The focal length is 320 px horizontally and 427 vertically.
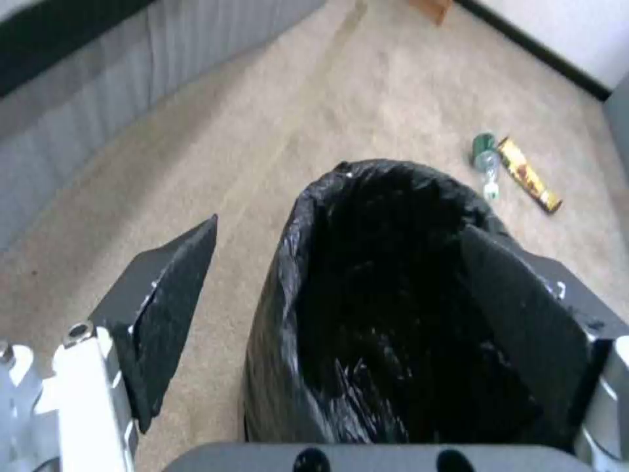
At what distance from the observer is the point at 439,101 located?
0.991 metres

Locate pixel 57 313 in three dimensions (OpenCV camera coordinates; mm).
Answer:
(-325, 75, 400)

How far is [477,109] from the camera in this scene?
1.043 metres

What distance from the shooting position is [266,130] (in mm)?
680

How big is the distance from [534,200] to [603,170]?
48.6 cm

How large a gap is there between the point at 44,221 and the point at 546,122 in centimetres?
147.7

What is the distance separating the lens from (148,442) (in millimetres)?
373

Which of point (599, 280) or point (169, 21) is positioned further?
point (599, 280)

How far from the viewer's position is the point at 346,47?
958 millimetres

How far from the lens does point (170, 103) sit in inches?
24.57

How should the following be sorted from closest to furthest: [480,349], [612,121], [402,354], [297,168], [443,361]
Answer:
[480,349]
[443,361]
[402,354]
[297,168]
[612,121]

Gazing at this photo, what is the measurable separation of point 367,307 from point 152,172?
0.397 metres

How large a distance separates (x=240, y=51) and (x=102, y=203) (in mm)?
428

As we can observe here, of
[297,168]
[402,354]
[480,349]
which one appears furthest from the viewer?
[297,168]

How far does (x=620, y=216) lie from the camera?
101.2 cm

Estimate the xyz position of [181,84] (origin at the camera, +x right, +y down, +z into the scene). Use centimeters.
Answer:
(-26.8, -22.8, 64.4)

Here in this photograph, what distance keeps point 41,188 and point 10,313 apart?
13.2 centimetres

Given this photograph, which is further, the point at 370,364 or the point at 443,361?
the point at 370,364

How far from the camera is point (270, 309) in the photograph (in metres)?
0.189

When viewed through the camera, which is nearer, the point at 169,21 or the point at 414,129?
the point at 169,21

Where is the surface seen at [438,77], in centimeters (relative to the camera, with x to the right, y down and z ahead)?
(41.7, -39.8, 106.7)

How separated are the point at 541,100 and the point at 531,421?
1325 mm

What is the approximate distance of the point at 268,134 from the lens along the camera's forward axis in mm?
674
